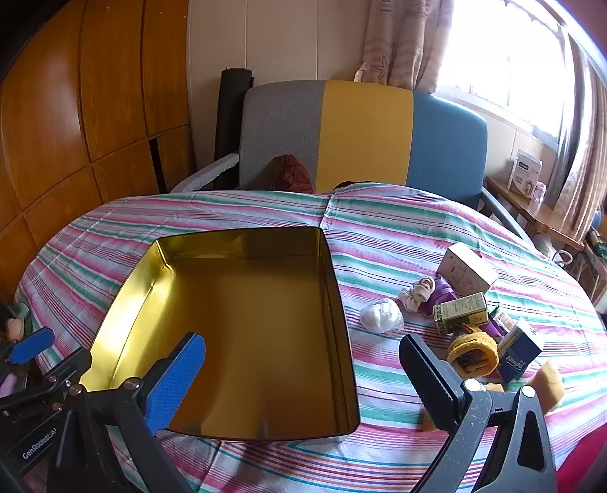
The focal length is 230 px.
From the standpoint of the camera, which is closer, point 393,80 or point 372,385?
point 372,385

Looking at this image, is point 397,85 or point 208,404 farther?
point 397,85

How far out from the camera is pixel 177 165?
1156 mm

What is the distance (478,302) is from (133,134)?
1.37 meters

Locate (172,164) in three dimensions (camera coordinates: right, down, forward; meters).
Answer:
(-0.746, -0.583, 1.108)

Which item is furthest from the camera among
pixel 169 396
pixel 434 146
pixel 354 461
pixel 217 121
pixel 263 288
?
pixel 217 121

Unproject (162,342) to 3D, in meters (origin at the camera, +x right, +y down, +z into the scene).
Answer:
(-0.172, 0.095, 0.240)

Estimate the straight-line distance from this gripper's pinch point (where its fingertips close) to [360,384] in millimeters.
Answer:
131

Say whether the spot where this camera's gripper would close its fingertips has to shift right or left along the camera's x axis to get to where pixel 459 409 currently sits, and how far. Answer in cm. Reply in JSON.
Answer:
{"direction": "right", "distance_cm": 5.2}

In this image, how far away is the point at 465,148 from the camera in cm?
71.0

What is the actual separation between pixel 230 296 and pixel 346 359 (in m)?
0.18

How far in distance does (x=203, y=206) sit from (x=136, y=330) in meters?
0.35

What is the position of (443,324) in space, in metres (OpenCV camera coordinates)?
(0.175, 0.073, 0.244)

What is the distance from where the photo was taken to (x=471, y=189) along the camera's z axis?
77.4cm

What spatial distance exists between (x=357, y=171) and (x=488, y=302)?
2.439 ft

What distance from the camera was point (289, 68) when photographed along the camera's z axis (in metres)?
0.89

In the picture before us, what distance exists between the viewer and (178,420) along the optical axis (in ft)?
0.56

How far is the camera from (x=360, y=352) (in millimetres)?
239

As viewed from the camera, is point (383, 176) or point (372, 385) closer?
point (372, 385)

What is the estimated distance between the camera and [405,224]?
17.29 inches

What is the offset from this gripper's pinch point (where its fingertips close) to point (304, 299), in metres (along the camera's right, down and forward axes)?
(0.003, 0.008, 0.168)

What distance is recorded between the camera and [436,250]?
1.296ft

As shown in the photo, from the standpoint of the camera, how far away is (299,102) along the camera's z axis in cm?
81.8

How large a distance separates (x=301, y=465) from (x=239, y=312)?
19.3 cm

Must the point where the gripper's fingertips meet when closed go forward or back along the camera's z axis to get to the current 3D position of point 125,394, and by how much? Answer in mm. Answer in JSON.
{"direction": "back", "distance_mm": 74}

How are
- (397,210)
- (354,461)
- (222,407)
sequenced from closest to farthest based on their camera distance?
(354,461), (222,407), (397,210)

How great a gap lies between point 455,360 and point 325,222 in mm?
337
